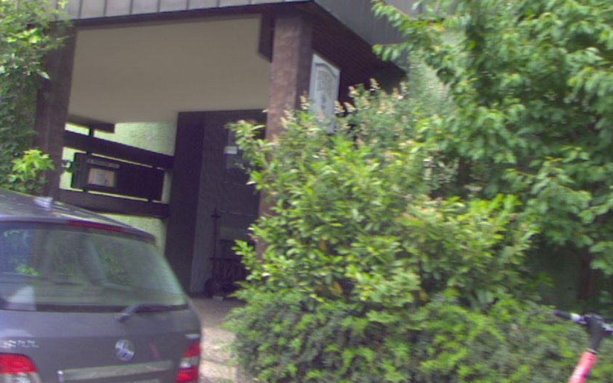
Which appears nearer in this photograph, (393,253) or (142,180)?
(393,253)

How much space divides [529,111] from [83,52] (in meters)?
4.50

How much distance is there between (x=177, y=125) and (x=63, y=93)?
7.70 feet

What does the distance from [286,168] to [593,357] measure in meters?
2.78

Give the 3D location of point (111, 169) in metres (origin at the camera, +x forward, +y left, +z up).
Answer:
(8.65, 2.39, 0.26)

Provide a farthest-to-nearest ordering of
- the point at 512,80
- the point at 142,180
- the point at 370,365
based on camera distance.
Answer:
the point at 142,180, the point at 512,80, the point at 370,365

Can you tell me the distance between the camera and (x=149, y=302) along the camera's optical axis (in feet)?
11.5

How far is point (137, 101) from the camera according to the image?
7176 mm

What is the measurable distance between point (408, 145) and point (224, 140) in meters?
5.44

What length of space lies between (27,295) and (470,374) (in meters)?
3.11

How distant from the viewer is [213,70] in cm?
682

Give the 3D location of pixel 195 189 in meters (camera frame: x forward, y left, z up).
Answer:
(10.28, 1.60, 0.02)

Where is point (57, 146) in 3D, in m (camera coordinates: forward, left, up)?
(7.77, 2.75, 0.48)

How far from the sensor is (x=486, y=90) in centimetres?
636

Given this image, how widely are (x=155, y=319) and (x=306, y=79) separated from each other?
374cm

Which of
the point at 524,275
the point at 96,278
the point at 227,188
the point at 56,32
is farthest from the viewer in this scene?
the point at 227,188

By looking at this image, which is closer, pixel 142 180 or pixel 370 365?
pixel 370 365

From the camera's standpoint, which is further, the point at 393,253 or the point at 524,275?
the point at 524,275

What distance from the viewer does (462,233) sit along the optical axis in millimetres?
5569

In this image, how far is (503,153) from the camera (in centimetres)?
589

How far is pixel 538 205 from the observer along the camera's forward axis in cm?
632

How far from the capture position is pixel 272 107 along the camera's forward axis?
255 inches

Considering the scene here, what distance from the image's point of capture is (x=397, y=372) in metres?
5.27
